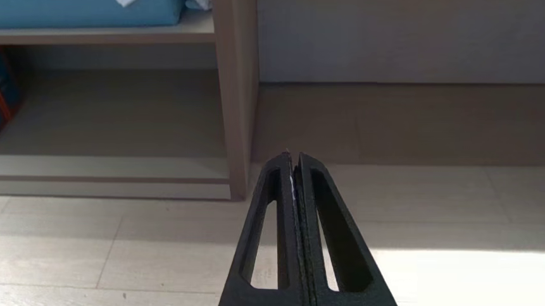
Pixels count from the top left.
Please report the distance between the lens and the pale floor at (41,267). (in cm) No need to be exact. 85 cm.
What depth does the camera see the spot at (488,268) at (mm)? 851 mm.
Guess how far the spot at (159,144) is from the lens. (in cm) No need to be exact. 104 cm.
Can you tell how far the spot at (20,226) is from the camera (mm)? 934 mm.
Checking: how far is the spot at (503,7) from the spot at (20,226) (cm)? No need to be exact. 139 cm.
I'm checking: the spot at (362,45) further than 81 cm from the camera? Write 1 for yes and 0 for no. 1
